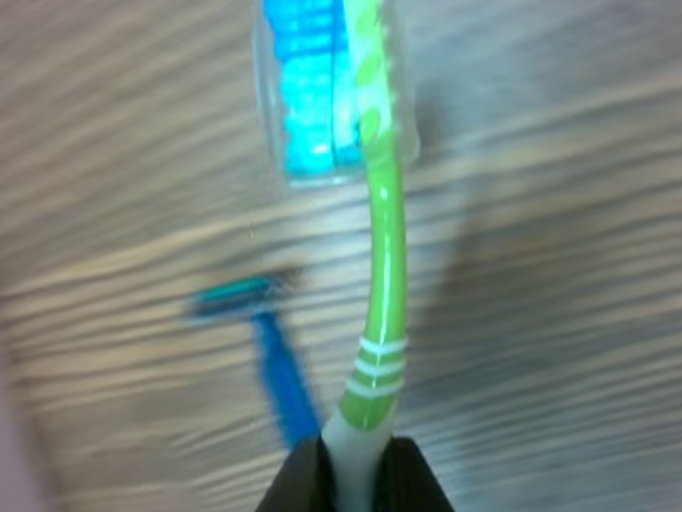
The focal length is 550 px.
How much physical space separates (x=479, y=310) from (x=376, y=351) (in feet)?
0.34

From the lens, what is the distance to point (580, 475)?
0.18 metres

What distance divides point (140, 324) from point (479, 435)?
0.427 feet

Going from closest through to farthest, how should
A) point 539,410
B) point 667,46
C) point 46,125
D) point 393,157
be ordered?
point 393,157
point 667,46
point 539,410
point 46,125

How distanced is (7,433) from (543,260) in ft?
0.69

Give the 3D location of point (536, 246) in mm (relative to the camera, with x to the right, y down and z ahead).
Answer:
(63, -3, 173)

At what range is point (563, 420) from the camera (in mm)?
179

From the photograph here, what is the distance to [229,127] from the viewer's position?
0.19 metres

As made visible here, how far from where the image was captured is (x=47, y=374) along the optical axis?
8.60 inches

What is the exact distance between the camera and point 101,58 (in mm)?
195

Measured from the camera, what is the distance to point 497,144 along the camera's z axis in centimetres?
17.2

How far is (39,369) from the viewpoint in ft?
0.72

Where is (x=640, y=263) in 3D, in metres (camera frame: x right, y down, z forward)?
(0.093, 0.002, 0.168)

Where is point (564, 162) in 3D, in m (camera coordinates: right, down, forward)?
(0.069, -0.029, 0.168)

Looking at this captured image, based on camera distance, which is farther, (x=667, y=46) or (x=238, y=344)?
(x=238, y=344)

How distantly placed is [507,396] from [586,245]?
56 millimetres

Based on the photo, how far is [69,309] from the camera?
21.2 centimetres

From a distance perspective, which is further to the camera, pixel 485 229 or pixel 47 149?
pixel 47 149

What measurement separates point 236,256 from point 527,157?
103 millimetres

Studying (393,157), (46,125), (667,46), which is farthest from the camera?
(46,125)

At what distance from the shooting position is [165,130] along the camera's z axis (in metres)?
0.19

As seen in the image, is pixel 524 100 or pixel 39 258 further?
pixel 39 258
